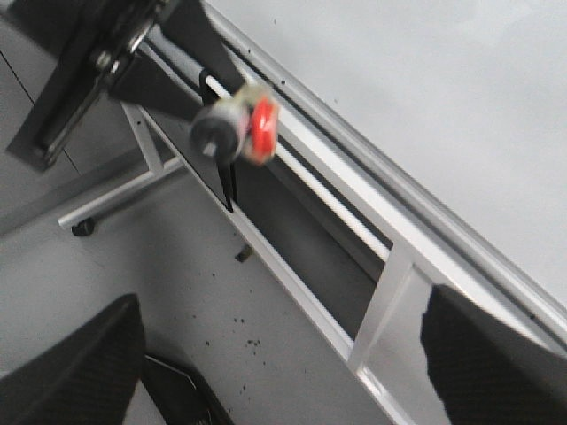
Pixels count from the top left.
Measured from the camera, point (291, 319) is 109.8 centimetres away.
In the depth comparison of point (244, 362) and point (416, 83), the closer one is point (416, 83).
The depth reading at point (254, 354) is 105.0 centimetres.
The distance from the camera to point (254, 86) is 18.0 centimetres.
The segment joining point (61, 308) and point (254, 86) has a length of 114.4 centimetres.
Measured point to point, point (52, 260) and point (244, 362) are 60.5 centimetres apart.
